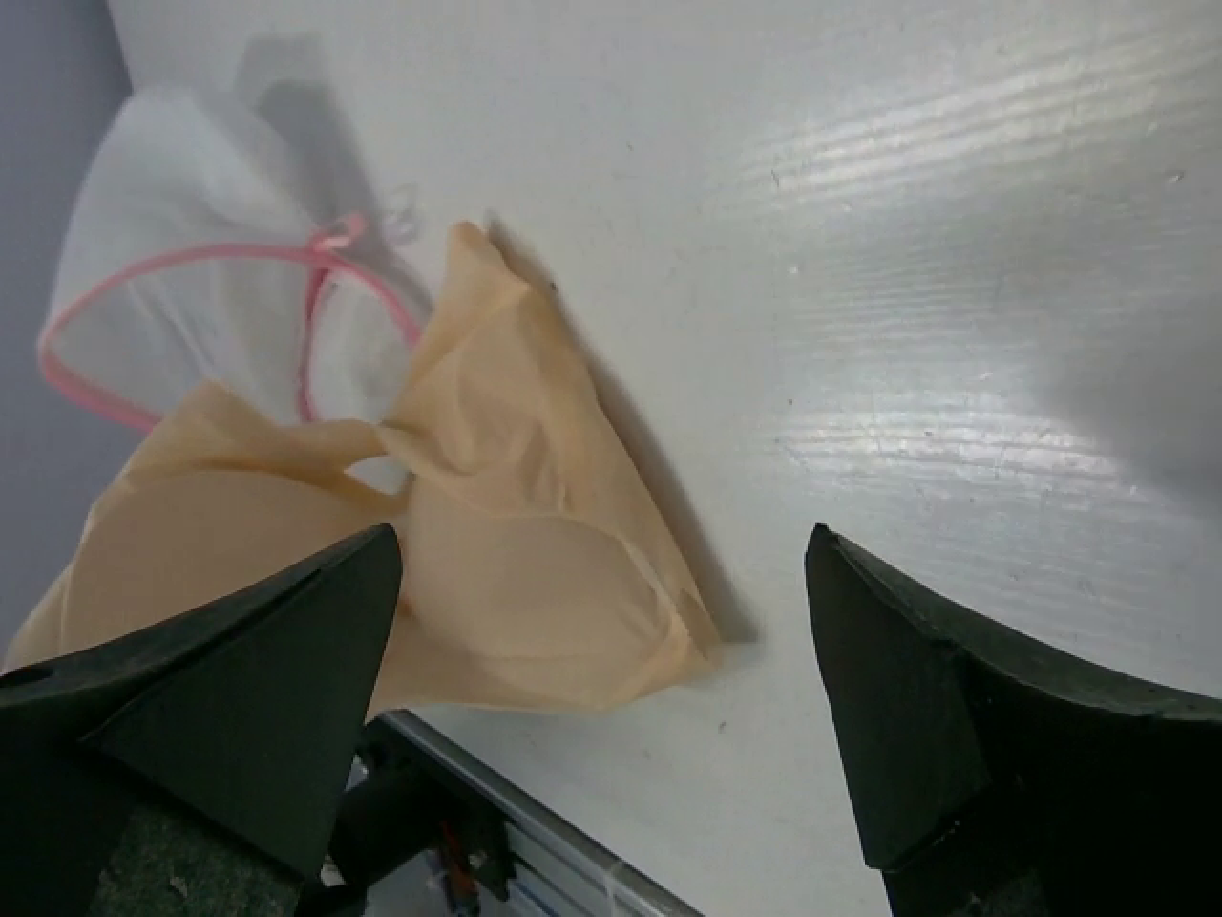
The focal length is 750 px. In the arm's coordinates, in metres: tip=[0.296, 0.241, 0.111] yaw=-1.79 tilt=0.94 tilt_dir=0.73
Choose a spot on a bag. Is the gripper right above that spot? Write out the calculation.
Bag: at (554, 597)
Where the gripper would land: (862, 437)
Error right in the picture ≈ -0.094 m
Error up in the picture ≈ -0.079 m
Picture right, in the arm's axes = (cos(yaw), sin(yaw)) = (cos(-1.79), sin(-1.79)) = (-0.217, -0.976)
Picture up, in the arm's axes = (-sin(yaw), cos(yaw)) = (0.976, -0.217)
Move = error right × picture right + error up × picture up = -0.094 × (-0.217, -0.976) + (-0.079) × (0.976, -0.217) = (-0.057, 0.109) m
New position = tip + move = (0.296, 0.241) + (-0.057, 0.109) = (0.239, 0.350) m
Length of the move = √((-0.057)² + 0.109²) = 0.123 m
Lined up (within 0.02 m)? 0.123 ≥ 0.02, so no
